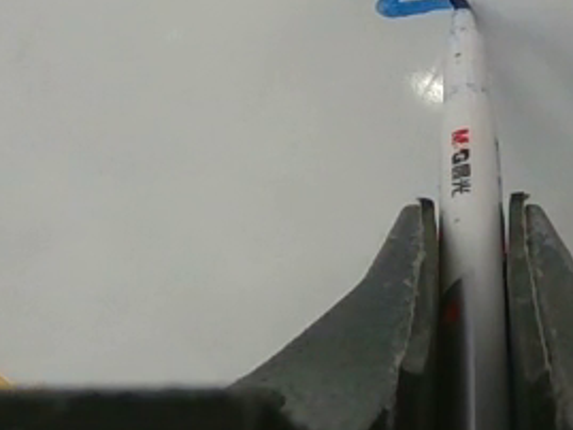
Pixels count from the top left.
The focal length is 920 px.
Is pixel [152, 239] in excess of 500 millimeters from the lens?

No.

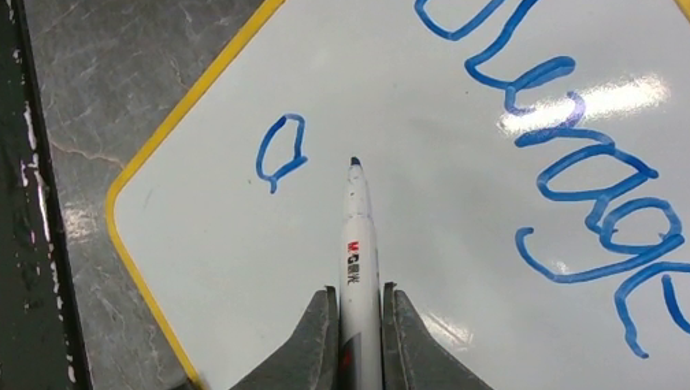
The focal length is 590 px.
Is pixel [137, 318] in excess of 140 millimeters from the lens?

Yes.

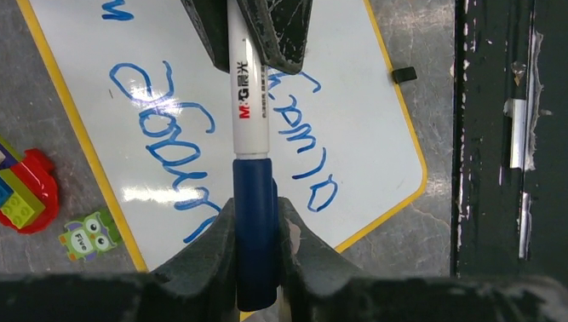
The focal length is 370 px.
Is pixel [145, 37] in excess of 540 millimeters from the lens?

No.

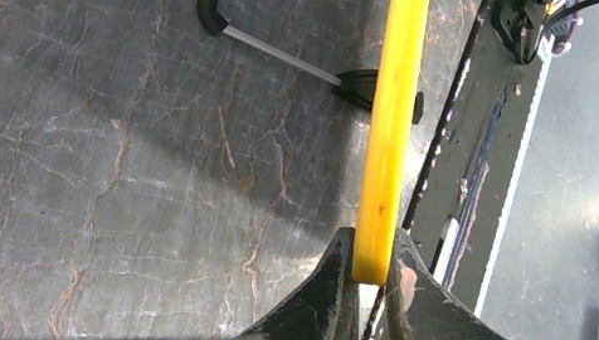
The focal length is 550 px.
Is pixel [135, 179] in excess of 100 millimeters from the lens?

Yes.

